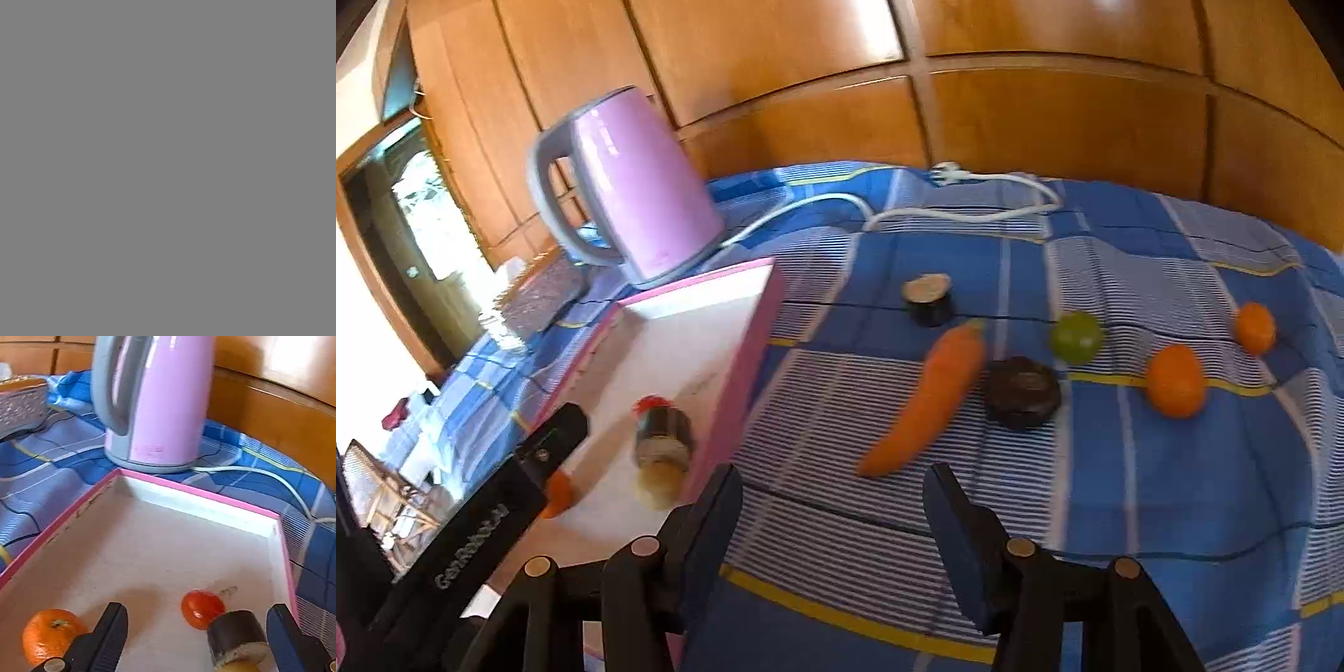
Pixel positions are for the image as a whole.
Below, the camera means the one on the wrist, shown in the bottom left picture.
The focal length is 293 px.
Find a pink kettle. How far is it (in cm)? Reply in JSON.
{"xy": [161, 385], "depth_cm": 33.2}
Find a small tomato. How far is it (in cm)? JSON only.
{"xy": [202, 609], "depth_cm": 18.7}
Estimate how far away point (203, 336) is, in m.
0.319
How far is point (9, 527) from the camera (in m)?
0.225
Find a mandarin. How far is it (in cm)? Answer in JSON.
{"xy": [49, 635], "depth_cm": 12.7}
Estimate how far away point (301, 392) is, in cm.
46.6
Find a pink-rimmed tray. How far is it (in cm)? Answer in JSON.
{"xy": [199, 497], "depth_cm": 31.4}
